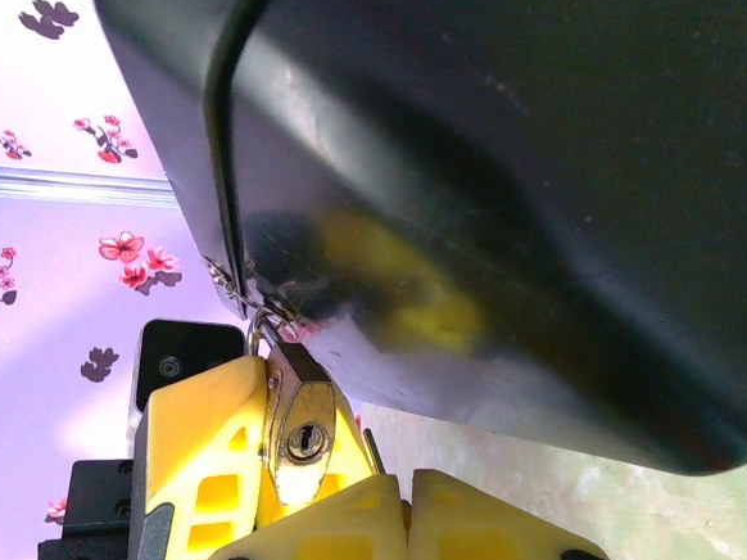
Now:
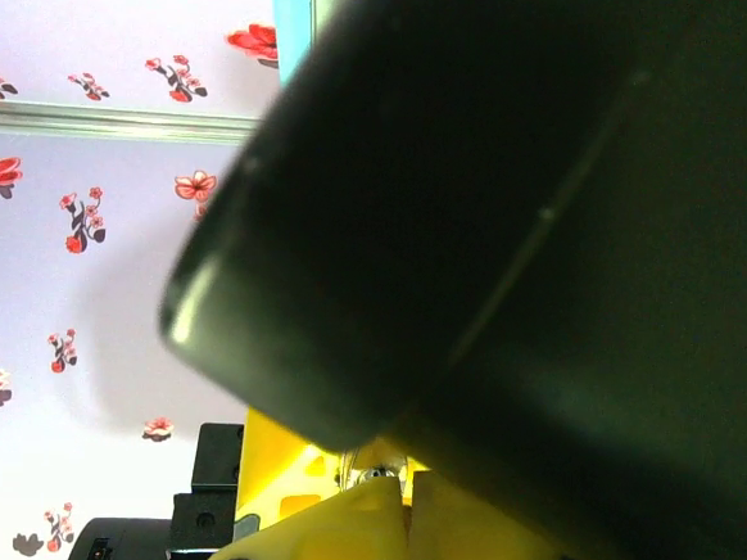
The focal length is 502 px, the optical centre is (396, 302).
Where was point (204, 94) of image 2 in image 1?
[135, 156]
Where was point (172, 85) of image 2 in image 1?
[101, 145]
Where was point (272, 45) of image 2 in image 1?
hidden
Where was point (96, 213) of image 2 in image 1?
[7, 274]
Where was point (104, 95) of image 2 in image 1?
[26, 154]
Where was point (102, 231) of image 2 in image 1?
[12, 293]
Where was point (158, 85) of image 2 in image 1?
[86, 145]
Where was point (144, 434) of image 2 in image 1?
[46, 517]
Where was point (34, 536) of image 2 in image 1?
out of view
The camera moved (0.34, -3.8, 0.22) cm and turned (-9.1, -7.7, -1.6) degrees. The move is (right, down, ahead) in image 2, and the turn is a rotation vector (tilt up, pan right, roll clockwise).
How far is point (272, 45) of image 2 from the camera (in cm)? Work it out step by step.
Match in image 1: hidden, so can't triangulate
Depth by eye ≈ 68.8 cm
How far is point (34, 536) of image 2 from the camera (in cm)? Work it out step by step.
Match in image 1: out of view, so can't triangulate
Depth by eye ≈ 73.7 cm
